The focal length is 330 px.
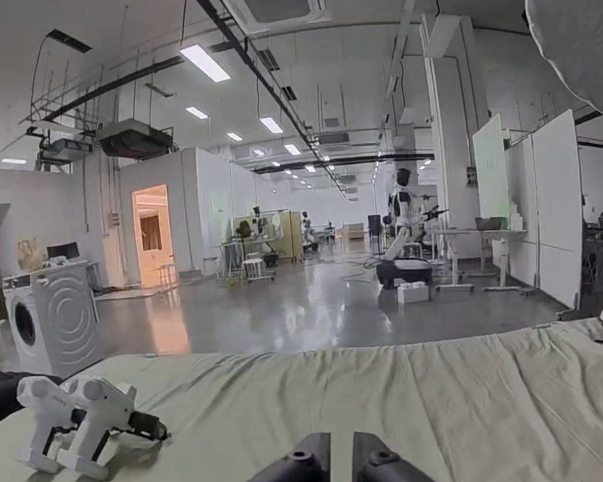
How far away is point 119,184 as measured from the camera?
276.41 inches

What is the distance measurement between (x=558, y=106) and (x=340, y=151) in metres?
5.111

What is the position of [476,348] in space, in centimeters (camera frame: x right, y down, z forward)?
(50.1, 29.9, 80.8)

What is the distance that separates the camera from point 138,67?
4.880m

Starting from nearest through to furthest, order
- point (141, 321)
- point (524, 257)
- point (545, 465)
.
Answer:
point (545, 465) → point (524, 257) → point (141, 321)

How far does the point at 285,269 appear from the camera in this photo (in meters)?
6.522

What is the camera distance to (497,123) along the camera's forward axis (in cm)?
329.6

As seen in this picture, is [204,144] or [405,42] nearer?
[405,42]

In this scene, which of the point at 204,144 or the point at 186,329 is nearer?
the point at 186,329

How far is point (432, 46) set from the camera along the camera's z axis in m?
4.107

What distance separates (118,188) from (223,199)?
8.400 feet

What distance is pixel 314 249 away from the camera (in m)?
6.872

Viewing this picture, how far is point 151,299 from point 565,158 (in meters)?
6.008

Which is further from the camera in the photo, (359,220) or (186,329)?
(359,220)

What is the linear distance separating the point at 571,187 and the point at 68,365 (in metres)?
4.231

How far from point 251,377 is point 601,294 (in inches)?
154.98

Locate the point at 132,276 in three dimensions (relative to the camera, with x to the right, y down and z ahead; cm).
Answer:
(-387.1, 67.9, 687.0)

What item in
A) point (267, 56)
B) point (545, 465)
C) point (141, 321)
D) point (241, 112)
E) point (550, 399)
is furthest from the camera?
point (241, 112)

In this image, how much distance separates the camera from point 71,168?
632.4 cm

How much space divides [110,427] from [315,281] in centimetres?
468.4

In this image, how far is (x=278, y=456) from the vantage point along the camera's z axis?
0.472m

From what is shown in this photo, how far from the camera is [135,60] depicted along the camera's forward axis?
4738mm

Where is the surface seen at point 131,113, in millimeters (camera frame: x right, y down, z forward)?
(-3650, -2821, 6205)
